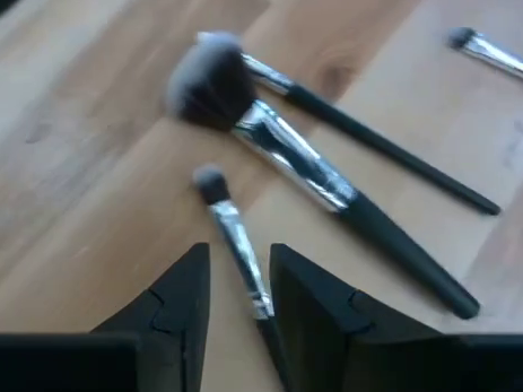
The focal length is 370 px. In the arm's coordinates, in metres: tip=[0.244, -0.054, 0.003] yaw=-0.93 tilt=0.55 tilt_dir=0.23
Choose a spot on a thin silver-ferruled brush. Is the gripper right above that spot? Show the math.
Thin silver-ferruled brush: at (229, 221)
Going straight down, the gripper lands at: (226, 260)
Gap right in the picture ~ 0.001 m
Gap up in the picture ~ 0.014 m
Picture right, in the arm's axes = (cos(yaw), sin(yaw)) = (cos(-0.93), sin(-0.93)) = (0.598, -0.802)
Picture up, in the arm's axes = (-sin(yaw), cos(yaw)) = (0.802, 0.598)
Move = gap right * picture right + gap up * picture up = 0.001 * (0.598, -0.802) + 0.014 * (0.802, 0.598) = (0.012, 0.008) m
New position = tip + move = (0.244, -0.054) + (0.012, 0.008) = (0.256, -0.046) m
Distance to move = sqrt(0.012**2 + 0.008**2) = 0.014 m
Lined up (within 0.02 m)? 0.014 < 0.02, so yes
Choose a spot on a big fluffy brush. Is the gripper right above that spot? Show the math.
Big fluffy brush: at (298, 160)
Going straight down, the gripper lands at: (226, 260)
Gap right in the picture ~ 0.026 m
Gap up in the picture ~ 0.036 m
Picture right, in the arm's axes = (cos(yaw), sin(yaw)) = (cos(-0.93), sin(-0.93)) = (0.598, -0.802)
Picture up, in the arm's axes = (-sin(yaw), cos(yaw)) = (0.802, 0.598)
Move = gap right * picture right + gap up * picture up = 0.026 * (0.598, -0.802) + 0.036 * (0.802, 0.598) = (0.044, 0.001) m
New position = tip + move = (0.244, -0.054) + (0.044, 0.001) = (0.288, -0.053) m
Distance to move = sqrt(0.044**2 + 0.001**2) = 0.044 m
Lined up (within 0.02 m)? 0.044 >= 0.02, so no
